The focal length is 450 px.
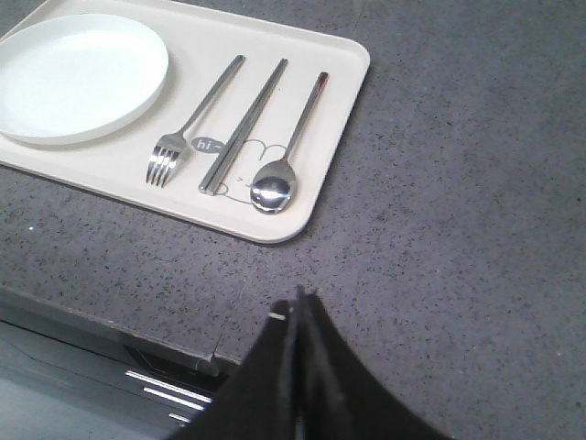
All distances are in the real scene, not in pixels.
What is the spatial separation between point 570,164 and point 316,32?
0.925 ft

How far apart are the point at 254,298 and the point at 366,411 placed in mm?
264

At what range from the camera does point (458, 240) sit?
35.5 centimetres

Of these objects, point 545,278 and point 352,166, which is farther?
point 352,166

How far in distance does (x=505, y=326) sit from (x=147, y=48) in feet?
1.378

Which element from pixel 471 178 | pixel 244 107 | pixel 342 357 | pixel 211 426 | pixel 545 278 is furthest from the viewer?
pixel 244 107

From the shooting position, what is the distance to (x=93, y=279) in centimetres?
33.4

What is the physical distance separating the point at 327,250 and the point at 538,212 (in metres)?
0.178

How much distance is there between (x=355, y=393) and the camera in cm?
7.2

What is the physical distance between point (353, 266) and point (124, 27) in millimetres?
357

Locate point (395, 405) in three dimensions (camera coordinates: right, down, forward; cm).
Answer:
(1.6, 3.0, 6.9)

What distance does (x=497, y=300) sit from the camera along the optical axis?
327 mm

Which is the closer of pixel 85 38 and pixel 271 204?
pixel 271 204

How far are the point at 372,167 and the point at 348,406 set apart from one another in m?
0.343

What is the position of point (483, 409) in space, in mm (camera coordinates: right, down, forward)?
(121, 125, 285)

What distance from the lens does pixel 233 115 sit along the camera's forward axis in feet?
1.424

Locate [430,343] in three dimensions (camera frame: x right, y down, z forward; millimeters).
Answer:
(96, 91, 308)

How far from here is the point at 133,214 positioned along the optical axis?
36.8 centimetres

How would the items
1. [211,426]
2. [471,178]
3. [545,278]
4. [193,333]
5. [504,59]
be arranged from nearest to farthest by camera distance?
[211,426]
[193,333]
[545,278]
[471,178]
[504,59]

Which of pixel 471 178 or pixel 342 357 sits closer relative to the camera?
pixel 342 357

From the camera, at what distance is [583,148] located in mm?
413

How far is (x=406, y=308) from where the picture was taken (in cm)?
32.3

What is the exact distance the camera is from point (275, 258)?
346 mm
